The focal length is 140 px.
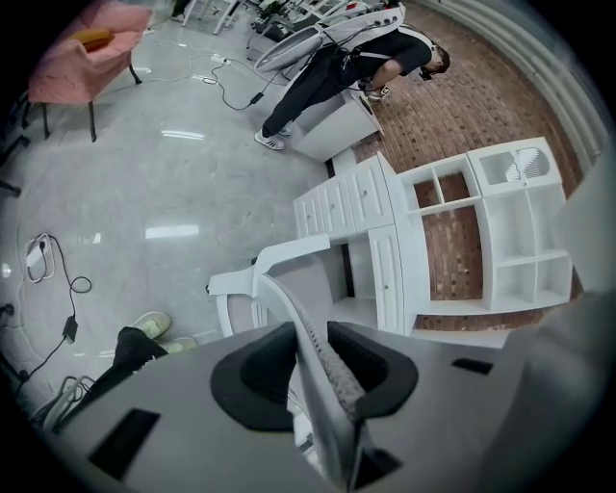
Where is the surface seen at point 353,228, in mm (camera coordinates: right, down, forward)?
(242, -114, 782)

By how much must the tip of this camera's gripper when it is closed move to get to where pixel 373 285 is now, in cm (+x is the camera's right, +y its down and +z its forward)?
(60.2, 29.3, 119.5)

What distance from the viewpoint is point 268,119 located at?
802 mm

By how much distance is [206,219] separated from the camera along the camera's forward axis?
2.295ft

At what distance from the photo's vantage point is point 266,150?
101.3cm

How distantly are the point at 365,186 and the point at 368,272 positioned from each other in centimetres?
89.2

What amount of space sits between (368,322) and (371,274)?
54.4 cm

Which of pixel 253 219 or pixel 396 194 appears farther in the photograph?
pixel 253 219

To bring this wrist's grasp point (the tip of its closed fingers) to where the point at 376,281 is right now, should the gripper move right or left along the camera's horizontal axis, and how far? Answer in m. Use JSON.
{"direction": "right", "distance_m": 0.336}

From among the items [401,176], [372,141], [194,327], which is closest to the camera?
[194,327]

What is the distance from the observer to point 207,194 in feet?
2.323

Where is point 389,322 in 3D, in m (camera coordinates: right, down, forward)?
(0.410, 0.378, 0.654)

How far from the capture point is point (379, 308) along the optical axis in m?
0.692

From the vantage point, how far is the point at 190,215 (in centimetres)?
63.9

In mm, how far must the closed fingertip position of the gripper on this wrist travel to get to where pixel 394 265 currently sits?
658

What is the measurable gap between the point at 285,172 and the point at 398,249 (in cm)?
102.6

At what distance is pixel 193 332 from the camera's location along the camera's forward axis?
0.569 meters

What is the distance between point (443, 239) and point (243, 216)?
147.1cm

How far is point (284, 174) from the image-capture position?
43.79 inches

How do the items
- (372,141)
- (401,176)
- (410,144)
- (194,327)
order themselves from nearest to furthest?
(194,327), (401,176), (410,144), (372,141)

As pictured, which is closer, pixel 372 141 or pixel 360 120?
pixel 360 120

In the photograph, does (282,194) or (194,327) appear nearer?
(194,327)

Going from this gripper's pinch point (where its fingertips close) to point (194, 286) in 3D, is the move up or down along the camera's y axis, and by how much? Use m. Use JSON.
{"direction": "down", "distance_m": 0.137}

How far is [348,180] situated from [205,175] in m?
0.848

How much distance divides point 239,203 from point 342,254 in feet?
3.620

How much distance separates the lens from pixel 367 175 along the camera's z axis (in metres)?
0.692

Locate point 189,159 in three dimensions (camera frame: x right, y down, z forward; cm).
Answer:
(-71.3, -53.2, 63.0)
